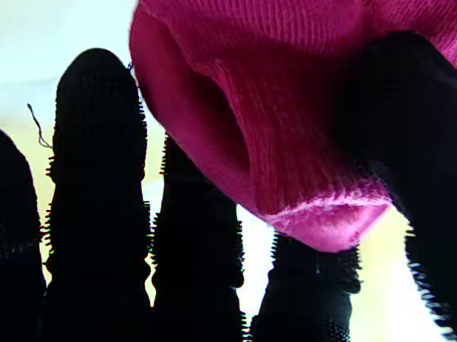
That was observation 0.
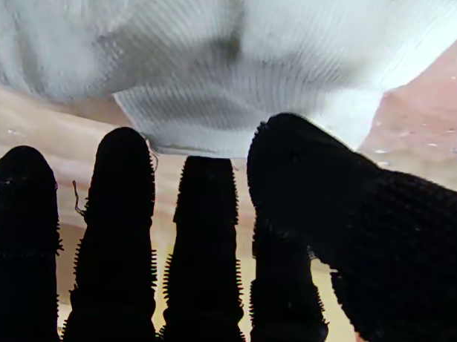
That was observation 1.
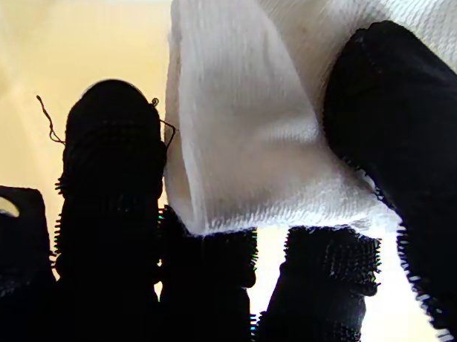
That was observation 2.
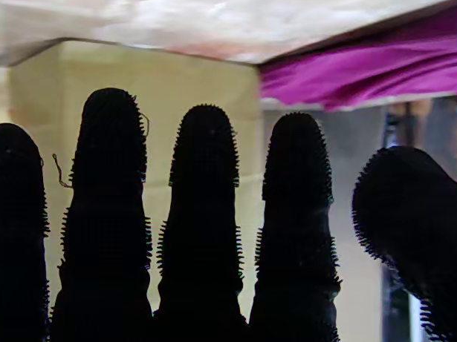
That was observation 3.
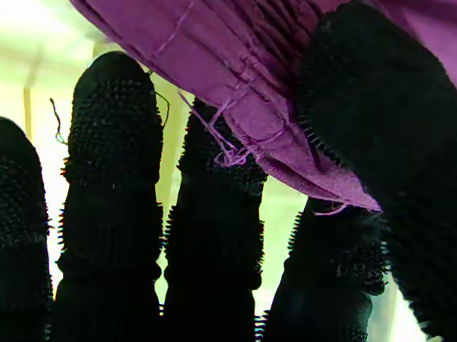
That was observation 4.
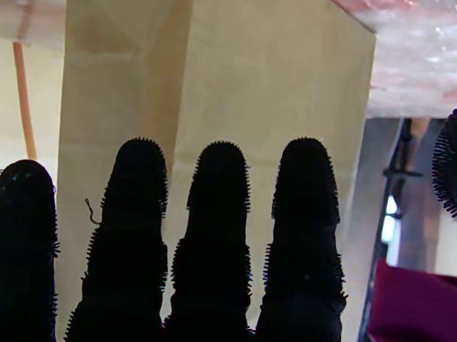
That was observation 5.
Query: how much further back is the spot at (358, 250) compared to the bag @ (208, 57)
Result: My estimate is 91.8 centimeters.
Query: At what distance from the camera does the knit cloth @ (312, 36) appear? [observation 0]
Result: Maybe 8.7 centimeters.
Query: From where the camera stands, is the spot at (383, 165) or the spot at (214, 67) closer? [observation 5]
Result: The spot at (214, 67) is closer to the camera.
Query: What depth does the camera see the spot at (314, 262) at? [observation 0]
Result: Somewhere near 11.9 centimeters.
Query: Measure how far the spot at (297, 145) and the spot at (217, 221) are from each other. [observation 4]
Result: 2.8 centimeters or so.
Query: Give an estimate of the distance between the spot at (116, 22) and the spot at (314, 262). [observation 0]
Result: About 32.4 centimeters apart.
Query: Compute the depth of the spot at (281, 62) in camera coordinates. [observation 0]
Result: It's 8.7 centimeters away.
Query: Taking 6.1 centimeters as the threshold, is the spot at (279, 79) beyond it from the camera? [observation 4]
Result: Yes
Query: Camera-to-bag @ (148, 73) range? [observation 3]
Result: Close to 31.1 centimeters.
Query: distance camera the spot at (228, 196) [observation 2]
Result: Somewhere near 9.3 centimeters.
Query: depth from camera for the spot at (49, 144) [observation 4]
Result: About 60.6 centimeters.
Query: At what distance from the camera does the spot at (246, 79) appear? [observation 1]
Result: 8.5 centimeters.
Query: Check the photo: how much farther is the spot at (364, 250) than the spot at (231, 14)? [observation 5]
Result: Just about 92.6 centimeters.
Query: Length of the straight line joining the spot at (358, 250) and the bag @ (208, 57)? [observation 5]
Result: Just about 101.3 centimeters.
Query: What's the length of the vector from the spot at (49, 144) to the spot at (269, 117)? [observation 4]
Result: It's about 58.4 centimeters.
